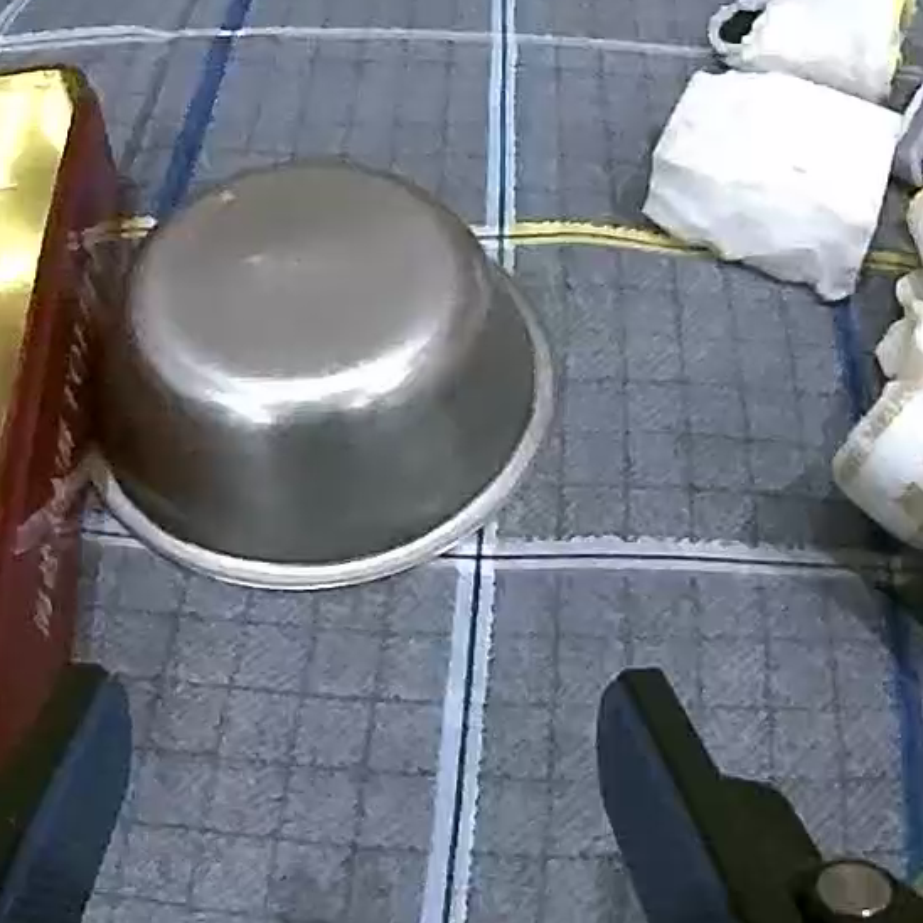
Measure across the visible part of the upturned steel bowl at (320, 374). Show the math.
Actual size ~ 11.0 cm
Edges: (318, 159), (328, 587)
Apparent size = sqrt((328 - 318)**2 + (587 - 159)**2) = 428 px
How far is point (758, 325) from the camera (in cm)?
27.8
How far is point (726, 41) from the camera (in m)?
0.350
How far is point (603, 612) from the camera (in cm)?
22.8
